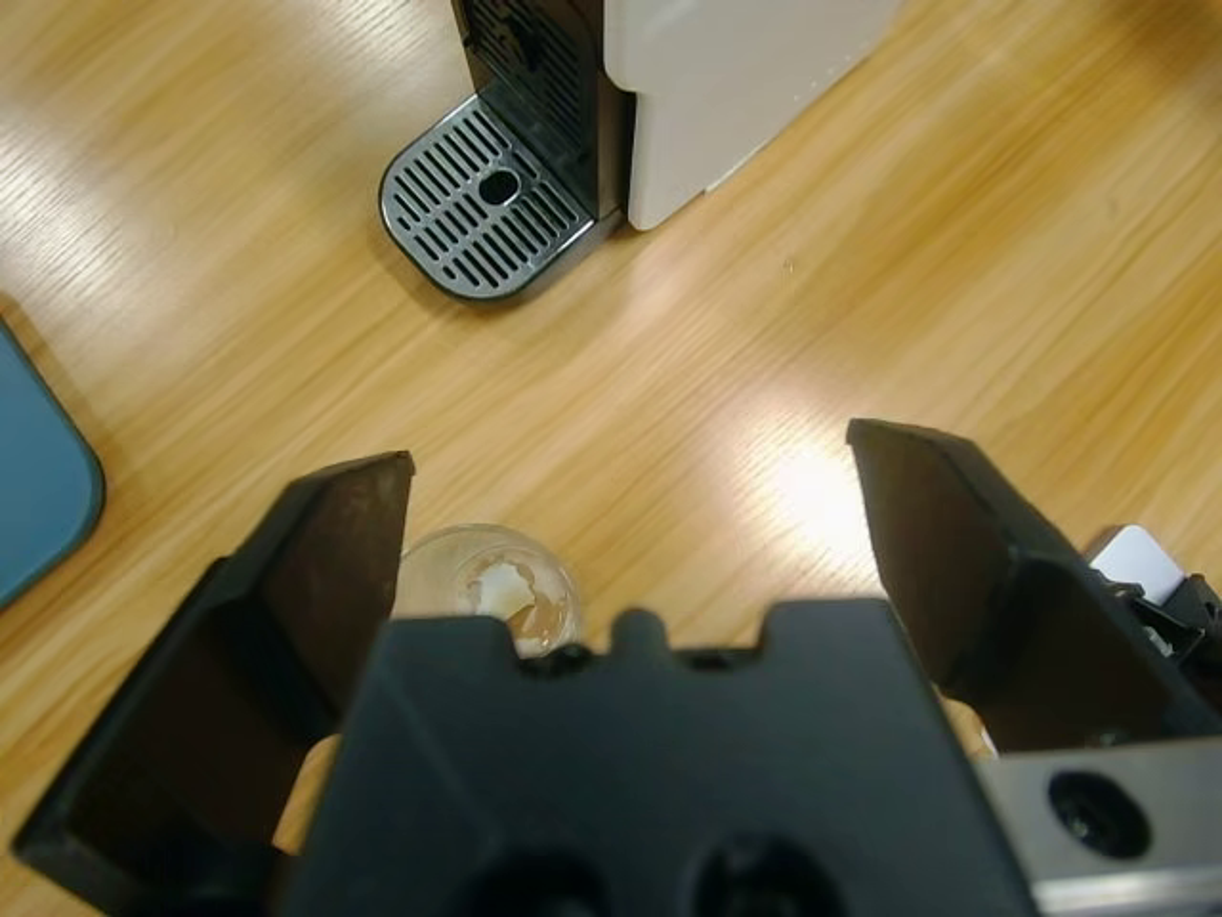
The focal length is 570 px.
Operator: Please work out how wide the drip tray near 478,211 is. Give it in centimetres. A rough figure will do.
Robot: 8 cm
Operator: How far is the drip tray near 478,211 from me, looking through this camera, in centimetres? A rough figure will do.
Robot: 26 cm
